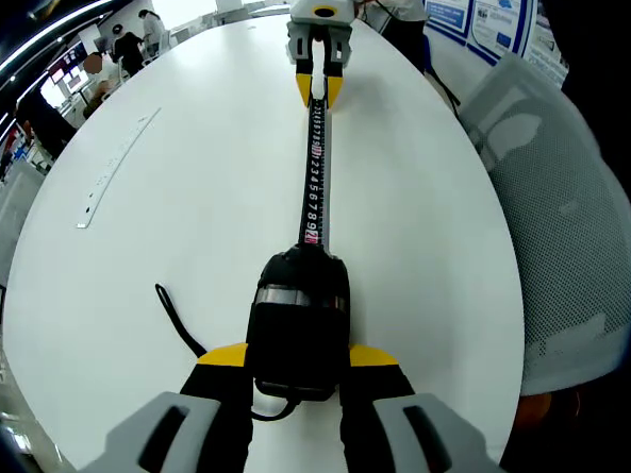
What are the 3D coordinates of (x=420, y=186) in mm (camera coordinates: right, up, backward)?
(119, 57, -231)

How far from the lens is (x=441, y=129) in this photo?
0.28 m

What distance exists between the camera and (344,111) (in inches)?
11.72

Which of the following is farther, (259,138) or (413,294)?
(259,138)

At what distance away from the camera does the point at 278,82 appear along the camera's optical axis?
35.5cm

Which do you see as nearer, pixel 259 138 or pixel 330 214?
pixel 330 214

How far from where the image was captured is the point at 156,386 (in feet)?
0.45

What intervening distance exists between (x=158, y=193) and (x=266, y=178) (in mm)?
151

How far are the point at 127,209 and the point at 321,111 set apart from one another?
0.31m

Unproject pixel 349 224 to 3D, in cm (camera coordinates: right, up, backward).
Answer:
(3.2, 1.1, -21.1)

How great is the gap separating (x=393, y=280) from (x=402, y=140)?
19.1 cm

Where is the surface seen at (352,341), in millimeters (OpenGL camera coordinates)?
(30, -83, -164)

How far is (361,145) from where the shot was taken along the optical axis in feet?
0.86

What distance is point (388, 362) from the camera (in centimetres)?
8.6

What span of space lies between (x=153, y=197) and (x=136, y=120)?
33.3 cm

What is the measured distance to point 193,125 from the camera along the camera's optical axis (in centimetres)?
30.4

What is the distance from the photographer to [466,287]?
17.9 centimetres

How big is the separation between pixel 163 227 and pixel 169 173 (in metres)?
0.09

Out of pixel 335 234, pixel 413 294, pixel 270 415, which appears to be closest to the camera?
pixel 270 415

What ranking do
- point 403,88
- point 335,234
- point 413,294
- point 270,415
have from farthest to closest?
point 403,88
point 335,234
point 413,294
point 270,415

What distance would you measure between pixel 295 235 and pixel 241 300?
0.250ft

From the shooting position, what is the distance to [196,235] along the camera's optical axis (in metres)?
0.21

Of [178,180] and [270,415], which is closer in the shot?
[270,415]
